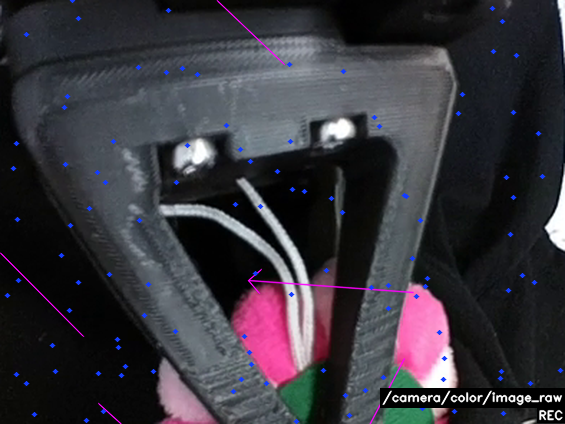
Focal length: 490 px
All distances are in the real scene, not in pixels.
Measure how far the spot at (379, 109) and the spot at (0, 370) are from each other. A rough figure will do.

13 cm

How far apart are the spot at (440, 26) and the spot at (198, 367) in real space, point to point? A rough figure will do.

6 cm

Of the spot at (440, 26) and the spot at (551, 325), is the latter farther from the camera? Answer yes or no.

yes

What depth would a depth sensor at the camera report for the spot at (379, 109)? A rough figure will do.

7 cm

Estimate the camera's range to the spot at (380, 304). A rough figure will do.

7 cm

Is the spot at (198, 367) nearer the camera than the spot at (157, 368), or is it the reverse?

the spot at (198, 367)

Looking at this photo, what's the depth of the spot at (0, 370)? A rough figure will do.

13 cm

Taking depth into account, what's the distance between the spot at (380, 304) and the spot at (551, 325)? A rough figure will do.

14 cm

